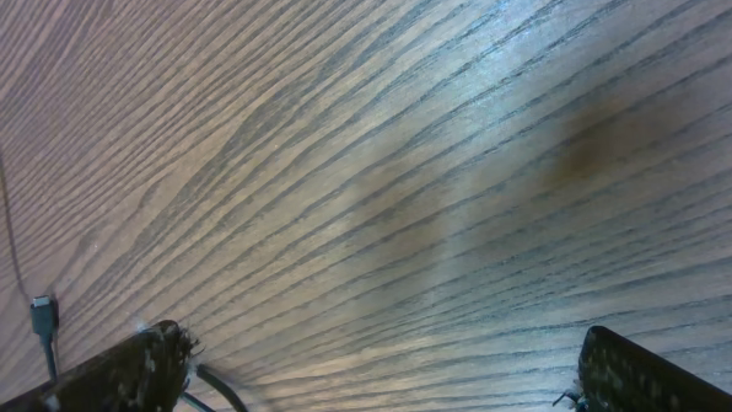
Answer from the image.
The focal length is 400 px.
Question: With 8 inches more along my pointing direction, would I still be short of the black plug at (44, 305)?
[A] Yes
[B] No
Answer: B

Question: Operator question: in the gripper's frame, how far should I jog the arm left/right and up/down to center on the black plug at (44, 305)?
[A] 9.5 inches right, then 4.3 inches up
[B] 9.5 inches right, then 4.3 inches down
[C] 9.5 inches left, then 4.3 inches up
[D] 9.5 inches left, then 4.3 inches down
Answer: D

